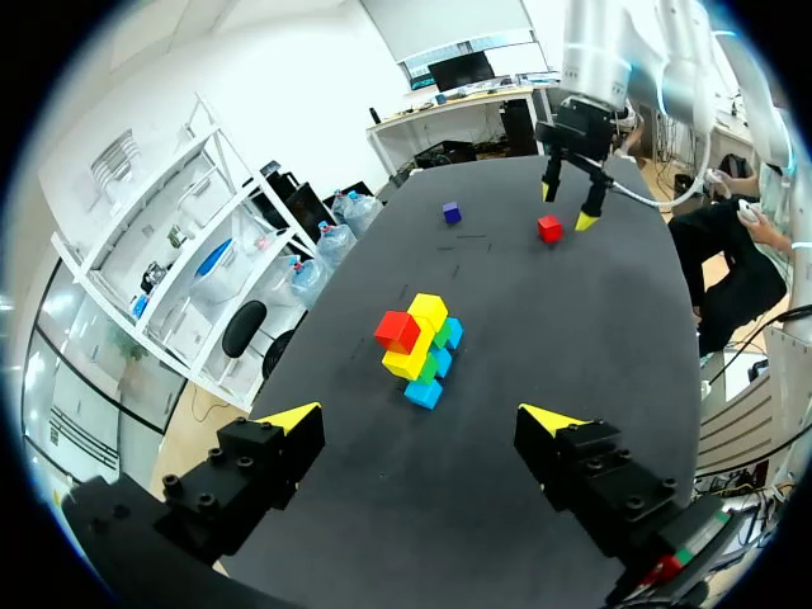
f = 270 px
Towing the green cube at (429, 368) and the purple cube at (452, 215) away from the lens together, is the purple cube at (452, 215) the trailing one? no
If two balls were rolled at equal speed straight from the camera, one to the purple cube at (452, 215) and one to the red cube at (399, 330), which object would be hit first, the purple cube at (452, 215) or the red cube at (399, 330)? the red cube
